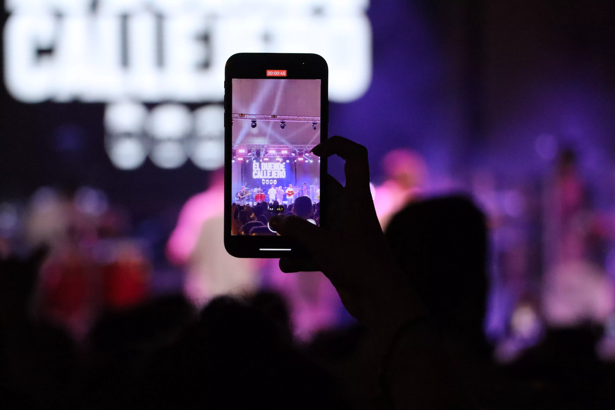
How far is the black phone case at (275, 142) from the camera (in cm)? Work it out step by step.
Edges: (276, 53), (275, 257)
True size ≈ 37.3 cm
Size in pixels = √((276 − 275)² + (257 − 53)²) = 204 px
Focal length ≈ 940 px
Distance from the camera = focal length × true size / size in pixels = 940 × 37.3 / 204 = 171.9 cm
